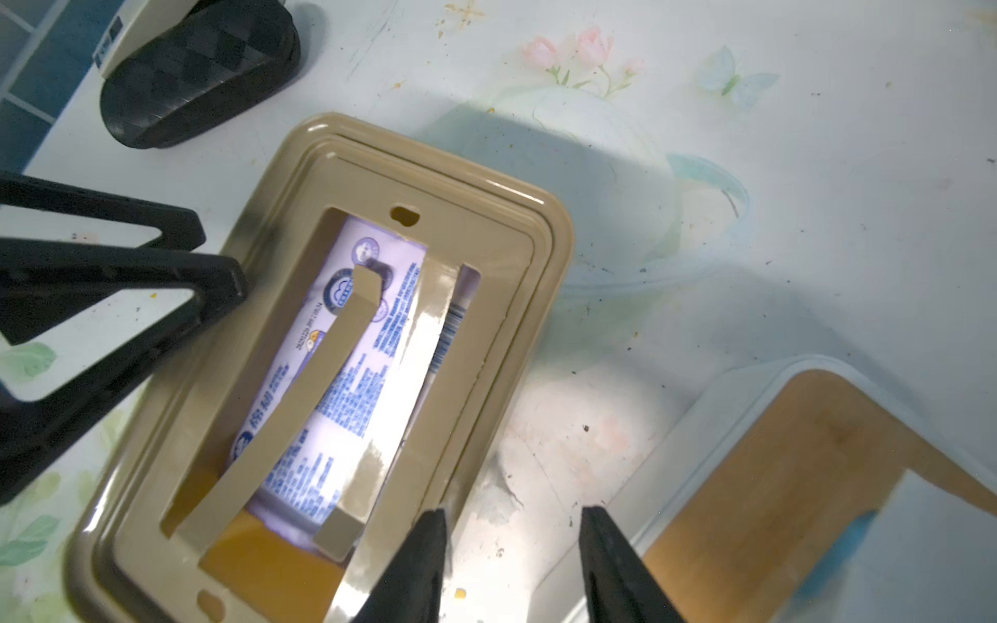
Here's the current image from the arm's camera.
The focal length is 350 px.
To point right at the tissue box @ 540,226, I need to shift 0.014 meters to the right and 0.056 meters up.
Straight-line range from the fingertips to the white-rimmed wooden lid @ 809,459: 0.118 meters.
Depth-wise, along the approach, the tissue box @ 540,226 lies in front of the fingers by 0.082 meters.
